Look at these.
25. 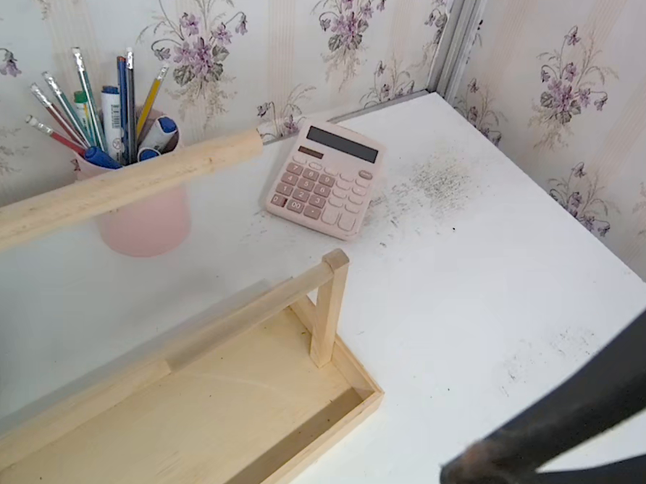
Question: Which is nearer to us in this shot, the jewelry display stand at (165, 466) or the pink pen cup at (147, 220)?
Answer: The jewelry display stand is nearer.

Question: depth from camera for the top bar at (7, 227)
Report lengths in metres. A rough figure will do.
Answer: Roughly 0.26 m from the viewpoint.

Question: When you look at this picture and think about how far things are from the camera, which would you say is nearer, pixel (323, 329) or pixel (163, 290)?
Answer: Pixel (323, 329).

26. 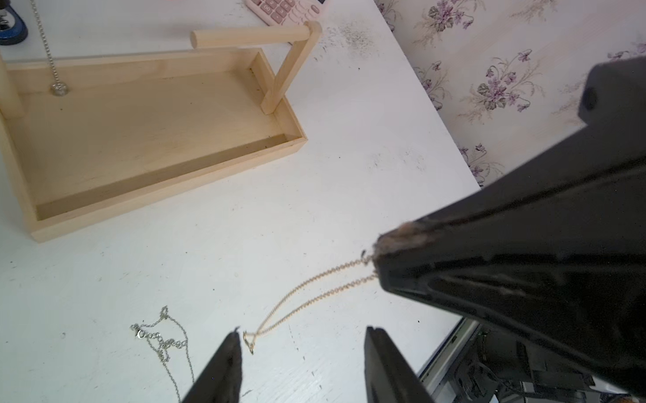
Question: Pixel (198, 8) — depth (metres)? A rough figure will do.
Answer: Close to 0.42 m.

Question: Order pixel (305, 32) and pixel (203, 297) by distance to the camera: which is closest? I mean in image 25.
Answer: I'd say pixel (203, 297).

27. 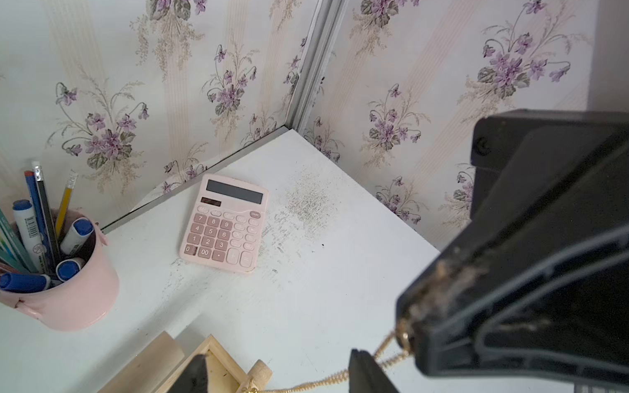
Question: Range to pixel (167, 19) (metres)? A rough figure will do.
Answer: I'd estimate 0.33 m.

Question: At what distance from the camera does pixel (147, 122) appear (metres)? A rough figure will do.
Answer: 0.38 m from the camera.

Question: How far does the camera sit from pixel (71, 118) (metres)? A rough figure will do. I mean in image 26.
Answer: 0.29 m, roughly.

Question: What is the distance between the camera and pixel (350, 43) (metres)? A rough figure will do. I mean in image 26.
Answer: Roughly 0.61 m from the viewpoint.

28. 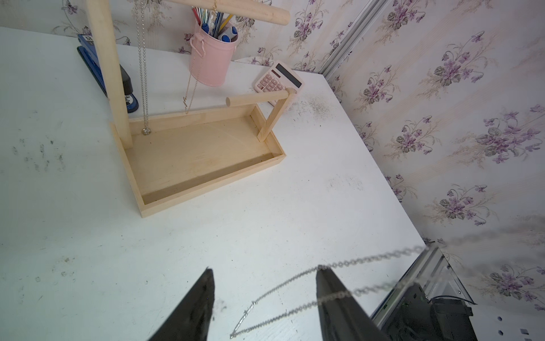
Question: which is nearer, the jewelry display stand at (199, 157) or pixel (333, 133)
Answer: The nearer one is the jewelry display stand at (199, 157).

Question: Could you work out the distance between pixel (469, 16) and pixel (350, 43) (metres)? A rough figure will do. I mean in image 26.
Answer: It's about 0.28 m.

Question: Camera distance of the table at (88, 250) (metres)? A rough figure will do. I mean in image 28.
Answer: About 0.25 m from the camera.

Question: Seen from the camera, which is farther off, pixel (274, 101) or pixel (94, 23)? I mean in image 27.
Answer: Pixel (274, 101) is further away.

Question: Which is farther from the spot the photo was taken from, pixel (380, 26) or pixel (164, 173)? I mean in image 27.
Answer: Pixel (380, 26) lies farther out.

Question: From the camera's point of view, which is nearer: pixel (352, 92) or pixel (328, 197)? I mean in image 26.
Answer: That would be pixel (328, 197).

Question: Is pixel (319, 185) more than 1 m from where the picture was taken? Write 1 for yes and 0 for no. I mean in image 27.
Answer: 0

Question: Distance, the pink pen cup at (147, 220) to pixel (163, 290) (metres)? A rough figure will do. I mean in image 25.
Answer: ~0.07 m

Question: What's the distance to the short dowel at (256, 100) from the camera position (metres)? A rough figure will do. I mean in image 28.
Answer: I'd say 0.32 m.

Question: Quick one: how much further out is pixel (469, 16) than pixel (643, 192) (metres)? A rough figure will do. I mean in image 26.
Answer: Just about 0.58 m.

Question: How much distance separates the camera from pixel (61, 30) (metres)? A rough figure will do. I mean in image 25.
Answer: Roughly 0.51 m from the viewpoint.

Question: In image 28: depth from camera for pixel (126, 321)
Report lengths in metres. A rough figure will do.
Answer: That's 0.24 m.

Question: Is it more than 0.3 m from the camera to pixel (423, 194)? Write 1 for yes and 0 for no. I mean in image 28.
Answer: 1

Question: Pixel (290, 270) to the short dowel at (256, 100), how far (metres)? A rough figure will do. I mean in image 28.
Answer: 0.30 m or so.

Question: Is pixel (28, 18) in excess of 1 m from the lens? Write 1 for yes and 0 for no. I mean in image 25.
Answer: 0

